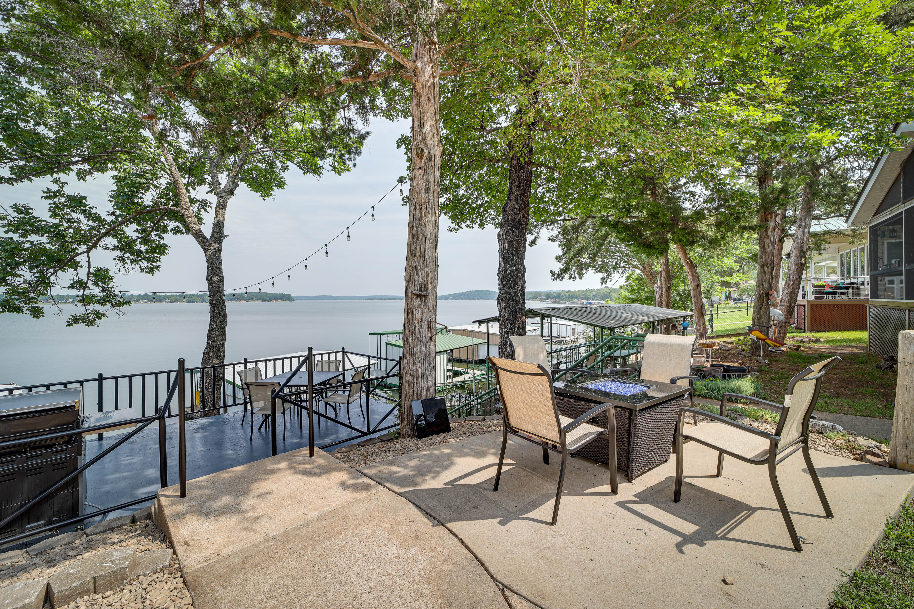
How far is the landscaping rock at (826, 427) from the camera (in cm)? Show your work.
Edge pixels: (809, 425), (843, 430)
Real span ≈ 37.9 cm
Apparent span = sqrt((843 - 809)^2 + (430 - 425)^2) = 34 px
Focal length ≈ 380 px
Distance from the camera = focal length * real span / apparent span = 380 * 37.9 / 34 = 423.6 cm
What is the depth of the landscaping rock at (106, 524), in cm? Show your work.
Edge pixels: (84, 532), (132, 517)
Real span ≈ 36.3 cm
Apparent span = sqrt((132 - 84)^2 + (532 - 517)^2) = 50 px
Distance from the camera = focal length * real span / apparent span = 380 * 36.3 / 50 = 275.9 cm
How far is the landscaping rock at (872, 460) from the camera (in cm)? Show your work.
Edge pixels: (857, 457), (889, 465)
Real span ≈ 28.5 cm
Apparent span = sqrt((889 - 857)^2 + (465 - 457)^2) = 33 px
Distance from the camera = focal length * real span / apparent span = 380 * 28.5 / 33 = 328.2 cm
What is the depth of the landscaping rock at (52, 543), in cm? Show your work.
Edge pixels: (27, 552), (83, 532)
Real span ≈ 39.7 cm
Apparent span = sqrt((83 - 27)^2 + (552 - 532)^2) = 59 px
Distance from the camera = focal length * real span / apparent span = 380 * 39.7 / 59 = 255.7 cm
